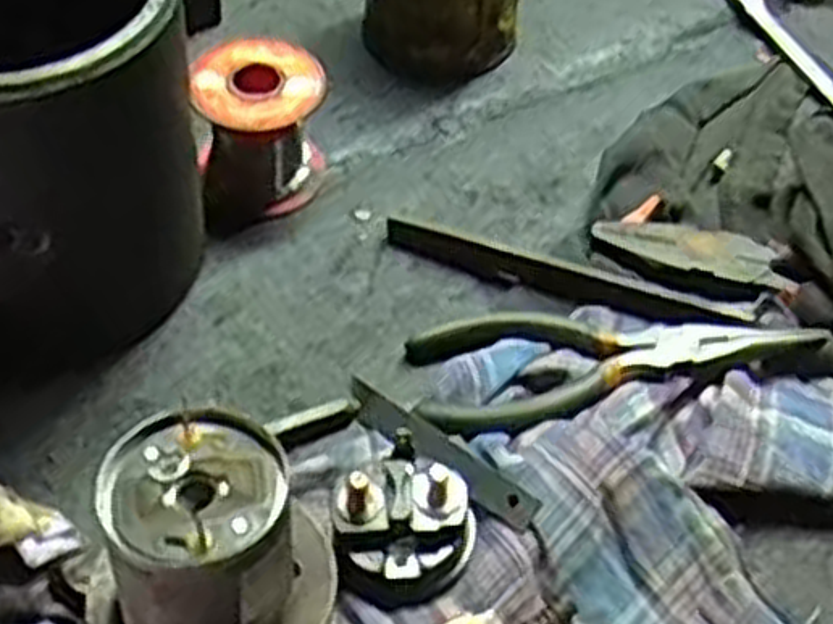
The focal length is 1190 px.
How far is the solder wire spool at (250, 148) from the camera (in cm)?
48.9
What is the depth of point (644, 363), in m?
0.43
